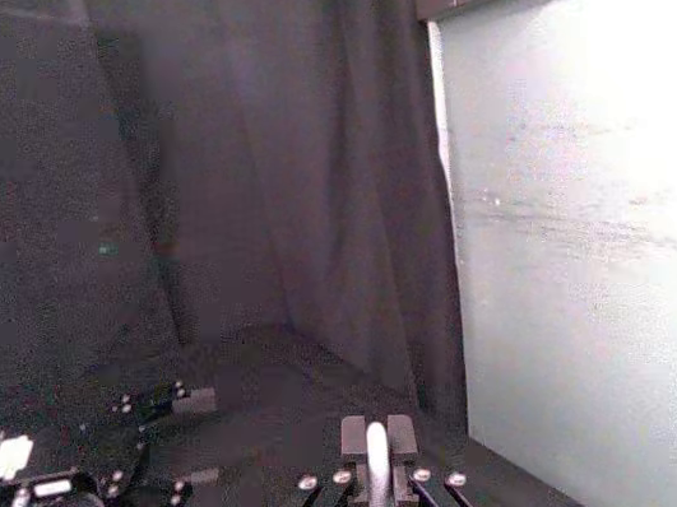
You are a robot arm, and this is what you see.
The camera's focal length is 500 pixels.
Looking at this photo, what's the depth of point (384, 266)?
Answer: 91.2 cm.
Looking at this photo, what's the depth of point (89, 292)?
Answer: 77.3 cm.
Looking at this photo, what's the depth of point (654, 460)?
Answer: 67.8 cm.
Looking at this photo, what's the depth of point (162, 187)?
Answer: 78.6 cm.
Looking at this photo, what's the depth of point (654, 199)?
Answer: 59.6 cm.
